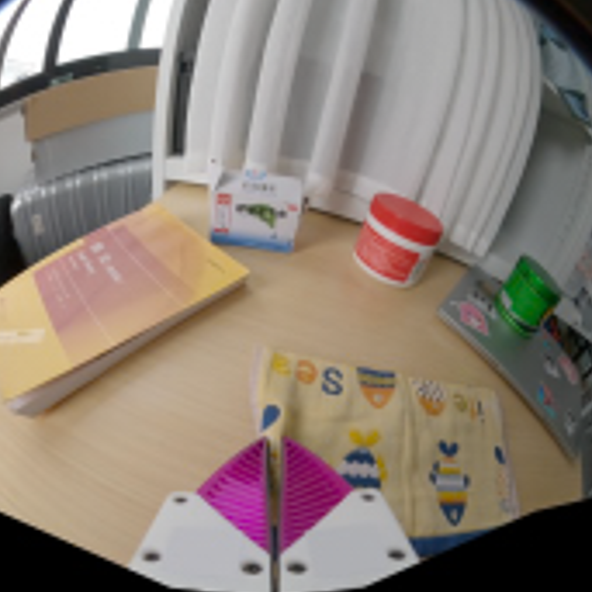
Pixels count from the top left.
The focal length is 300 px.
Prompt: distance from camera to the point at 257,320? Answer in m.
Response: 0.272 meters

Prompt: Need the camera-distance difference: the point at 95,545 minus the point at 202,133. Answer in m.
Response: -0.242 meters

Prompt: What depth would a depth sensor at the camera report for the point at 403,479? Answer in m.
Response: 0.172 meters

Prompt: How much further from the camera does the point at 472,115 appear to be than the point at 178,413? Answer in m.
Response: 0.096 meters

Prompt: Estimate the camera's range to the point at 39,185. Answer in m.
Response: 0.453 meters

